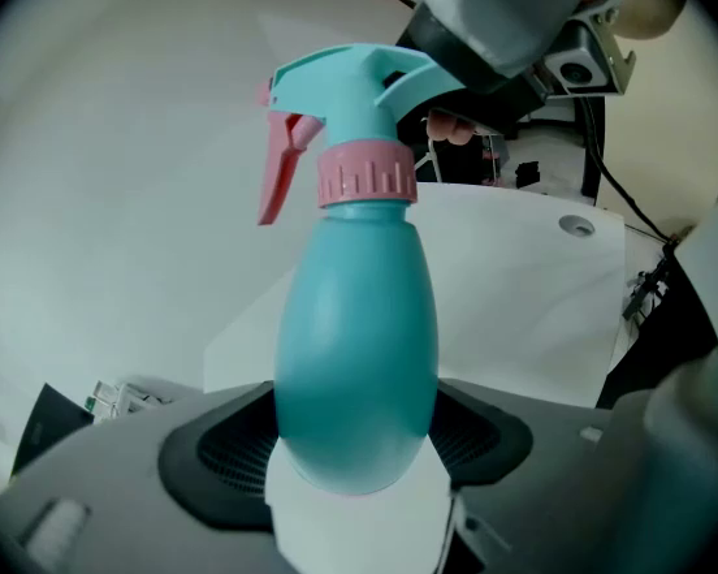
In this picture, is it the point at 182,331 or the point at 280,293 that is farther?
the point at 182,331

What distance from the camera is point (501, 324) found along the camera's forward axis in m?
0.20

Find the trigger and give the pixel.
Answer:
(277, 165)

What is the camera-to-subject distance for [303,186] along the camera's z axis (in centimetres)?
104.9

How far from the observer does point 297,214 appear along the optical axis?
1093mm

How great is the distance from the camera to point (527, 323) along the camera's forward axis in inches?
7.11

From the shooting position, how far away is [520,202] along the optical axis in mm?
309

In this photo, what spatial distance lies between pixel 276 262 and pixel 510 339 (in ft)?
3.88

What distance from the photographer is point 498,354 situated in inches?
6.96

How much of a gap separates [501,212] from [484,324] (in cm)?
24.9

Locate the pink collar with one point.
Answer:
[366, 175]

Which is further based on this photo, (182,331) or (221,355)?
(182,331)

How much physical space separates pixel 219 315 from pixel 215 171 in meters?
0.81

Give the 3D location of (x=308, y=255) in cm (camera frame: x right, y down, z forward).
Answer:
(-1.7, -1.0, 6.3)

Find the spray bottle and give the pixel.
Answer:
(358,337)

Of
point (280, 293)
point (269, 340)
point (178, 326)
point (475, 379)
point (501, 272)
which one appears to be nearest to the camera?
point (475, 379)

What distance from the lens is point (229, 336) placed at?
1.388 ft

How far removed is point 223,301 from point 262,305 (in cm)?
79.7

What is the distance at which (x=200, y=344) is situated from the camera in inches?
39.58

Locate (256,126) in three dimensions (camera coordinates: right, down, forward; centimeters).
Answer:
(-52.1, -82.9, 77.2)
